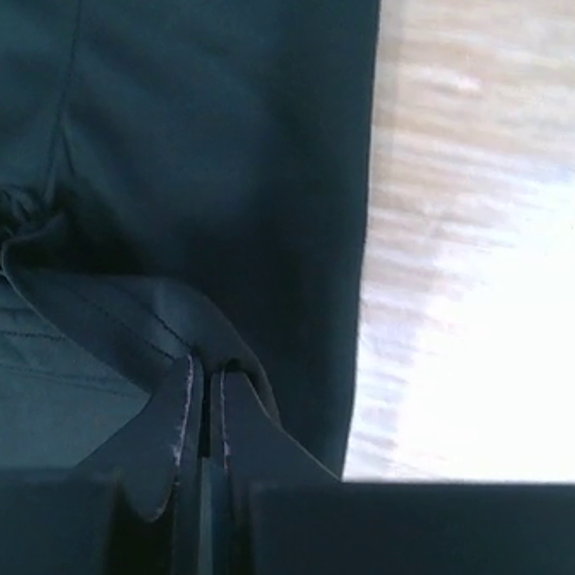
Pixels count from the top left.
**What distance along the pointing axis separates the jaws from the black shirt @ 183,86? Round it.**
8 centimeters

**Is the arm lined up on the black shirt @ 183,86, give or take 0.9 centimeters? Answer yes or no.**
No

